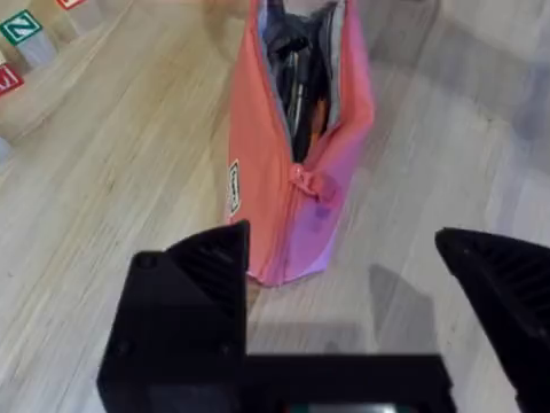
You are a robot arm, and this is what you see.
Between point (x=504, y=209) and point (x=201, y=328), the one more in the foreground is point (x=201, y=328).
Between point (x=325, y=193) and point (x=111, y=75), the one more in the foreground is point (x=325, y=193).
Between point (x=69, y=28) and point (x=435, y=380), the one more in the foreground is point (x=435, y=380).
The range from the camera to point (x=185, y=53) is 15.3in.
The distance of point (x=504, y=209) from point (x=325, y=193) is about 7.2in.
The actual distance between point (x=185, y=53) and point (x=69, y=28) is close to 4.6in.
